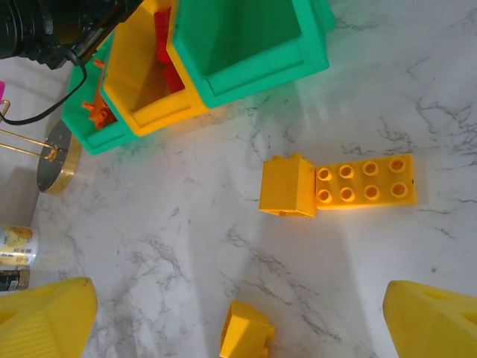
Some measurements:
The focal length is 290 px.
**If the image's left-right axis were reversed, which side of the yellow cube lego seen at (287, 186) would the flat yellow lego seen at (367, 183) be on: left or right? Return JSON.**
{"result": "left"}

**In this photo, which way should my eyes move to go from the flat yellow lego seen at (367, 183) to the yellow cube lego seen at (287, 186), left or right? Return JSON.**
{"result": "left"}

